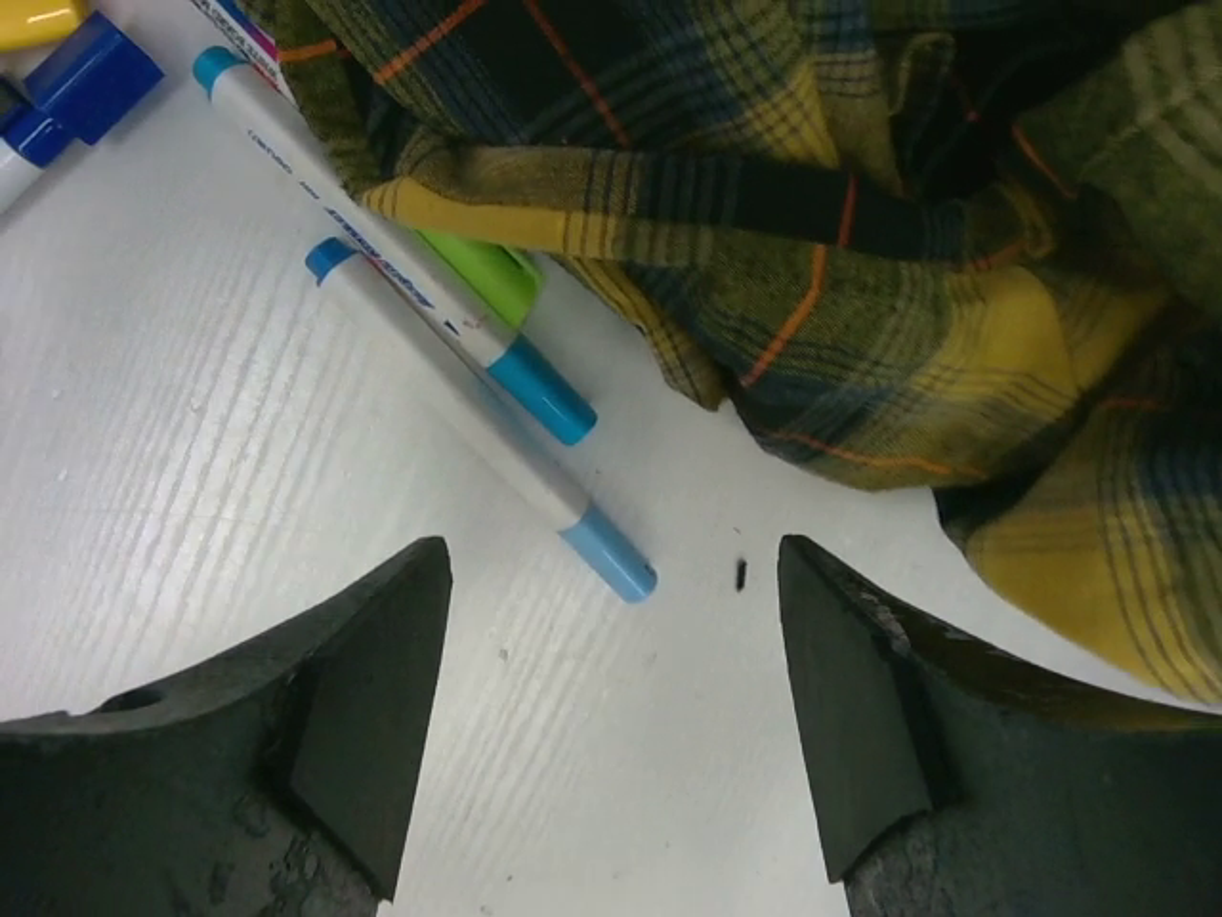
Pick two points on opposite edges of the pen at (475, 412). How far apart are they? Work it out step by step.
Actual span ≈ 12.1 cm
Opposite edges: (318, 247), (648, 595)
Span in the image = √((648 − 318)² + (595 − 247)²) = 480 px
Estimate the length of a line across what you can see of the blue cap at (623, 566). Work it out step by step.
Actual span ≈ 2.8 cm
Opposite edges: (579, 522), (649, 592)
Span in the image = √((649 − 579)² + (592 − 522)²) = 99 px
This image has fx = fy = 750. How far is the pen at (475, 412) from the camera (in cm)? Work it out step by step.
Depth = focal length × actual span / span in the image = 750 × 12.1 / 480 = 18.9 cm
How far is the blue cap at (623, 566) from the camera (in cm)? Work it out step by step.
Depth = focal length × actual span / span in the image = 750 × 2.8 / 99 = 21.2 cm
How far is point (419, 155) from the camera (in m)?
0.14
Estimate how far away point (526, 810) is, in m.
0.22
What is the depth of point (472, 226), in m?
0.14
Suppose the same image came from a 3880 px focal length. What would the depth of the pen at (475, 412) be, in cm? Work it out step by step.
Depth = focal length × actual span / span in the image = 3880 × 12.1 / 480 = 97.8 cm
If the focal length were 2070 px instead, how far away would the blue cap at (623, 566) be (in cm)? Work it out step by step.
Depth = focal length × actual span / span in the image = 2070 × 2.8 / 99 = 58.5 cm
